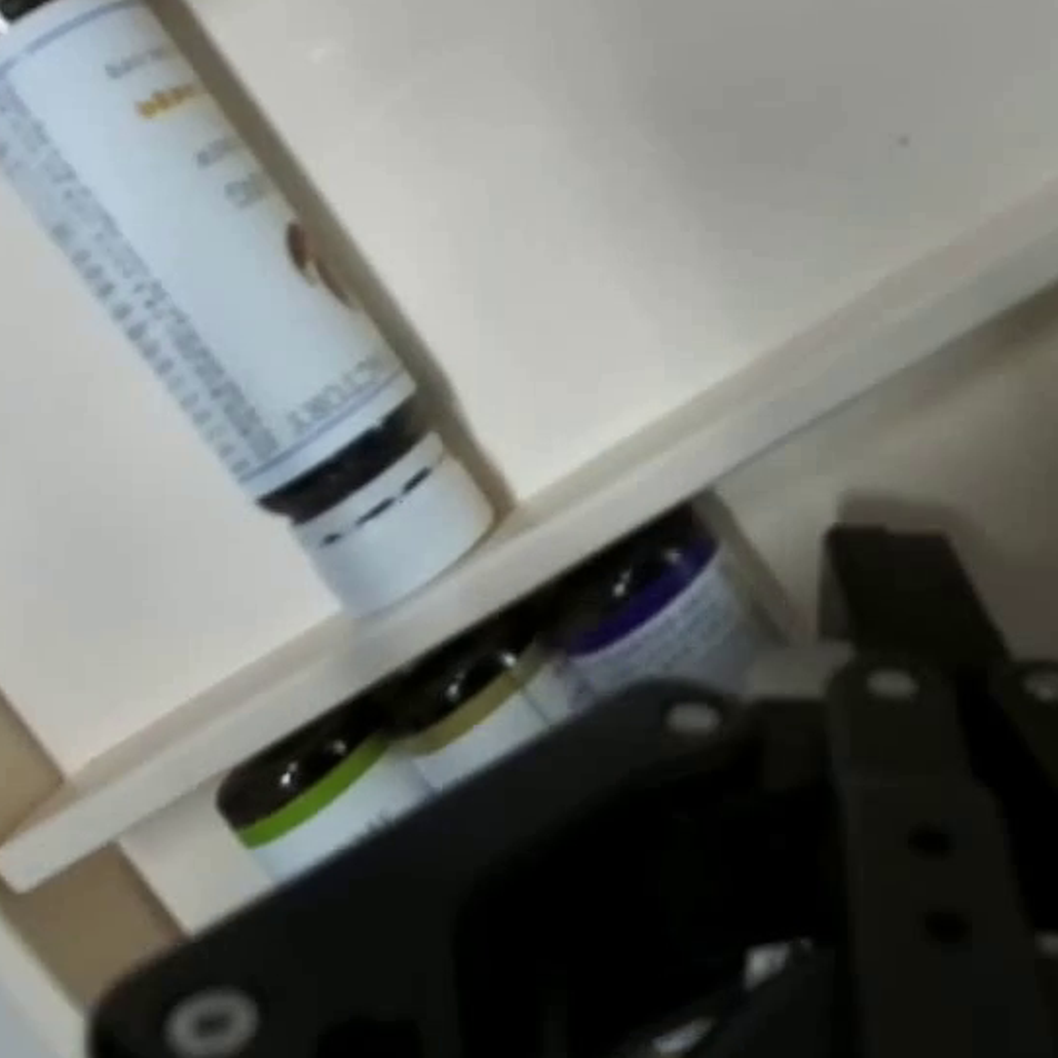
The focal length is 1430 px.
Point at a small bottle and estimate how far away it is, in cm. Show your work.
Pixel: (78, 96)
Edges: (130, 338), (296, 218)
Apparent size = sqrt((296 - 130)^2 + (338 - 218)^2) = 205 px
True size: about 2.3 cm
Depth = focal length * true size / apparent size = 1430 * 2.3 / 205 = 16.0 cm
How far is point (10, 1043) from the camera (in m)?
0.211
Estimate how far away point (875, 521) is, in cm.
18.9
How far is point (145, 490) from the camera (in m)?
0.188
